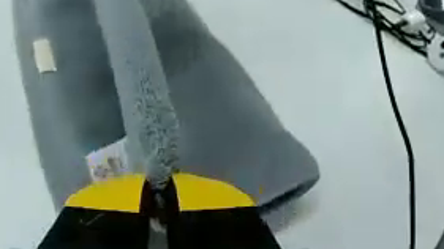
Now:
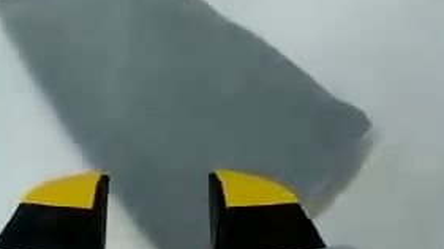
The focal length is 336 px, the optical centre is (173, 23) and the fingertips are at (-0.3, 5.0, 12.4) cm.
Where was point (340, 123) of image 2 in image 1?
[285, 162]
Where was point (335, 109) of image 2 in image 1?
[284, 141]
